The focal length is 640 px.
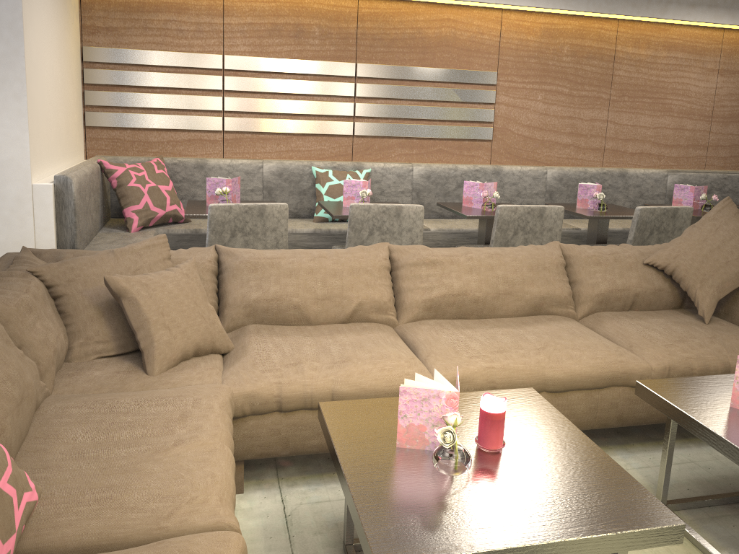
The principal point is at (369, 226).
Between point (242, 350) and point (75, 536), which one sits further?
point (242, 350)

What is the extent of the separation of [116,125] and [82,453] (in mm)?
3072

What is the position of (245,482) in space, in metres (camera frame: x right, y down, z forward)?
(-0.41, 0.84, 2.09)

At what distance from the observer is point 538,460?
152 cm

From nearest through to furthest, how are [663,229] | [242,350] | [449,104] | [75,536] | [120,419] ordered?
[75,536] < [120,419] < [242,350] < [663,229] < [449,104]

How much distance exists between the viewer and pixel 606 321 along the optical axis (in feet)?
8.66

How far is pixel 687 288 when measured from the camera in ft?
8.85

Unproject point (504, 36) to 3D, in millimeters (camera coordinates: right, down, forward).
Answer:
(993, -1398, 4684)

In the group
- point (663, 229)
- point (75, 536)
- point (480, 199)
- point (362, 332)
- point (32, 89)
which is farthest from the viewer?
point (480, 199)

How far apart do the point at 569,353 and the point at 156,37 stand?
3.26 meters

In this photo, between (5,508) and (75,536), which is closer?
(5,508)

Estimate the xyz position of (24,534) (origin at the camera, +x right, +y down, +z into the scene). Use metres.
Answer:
(-0.67, 0.59, 1.23)

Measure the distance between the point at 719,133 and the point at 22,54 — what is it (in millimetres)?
5061

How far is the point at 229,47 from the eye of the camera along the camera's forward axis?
13.9 feet

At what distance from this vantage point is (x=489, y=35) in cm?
466

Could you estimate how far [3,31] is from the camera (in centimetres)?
280

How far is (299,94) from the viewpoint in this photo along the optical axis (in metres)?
4.41

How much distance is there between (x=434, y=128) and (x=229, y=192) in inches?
70.3

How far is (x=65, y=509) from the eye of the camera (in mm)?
1290

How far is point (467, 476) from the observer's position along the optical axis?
1.44 m

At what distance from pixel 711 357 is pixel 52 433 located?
2185 millimetres

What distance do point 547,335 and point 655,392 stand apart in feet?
1.76

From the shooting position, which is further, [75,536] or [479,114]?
[479,114]
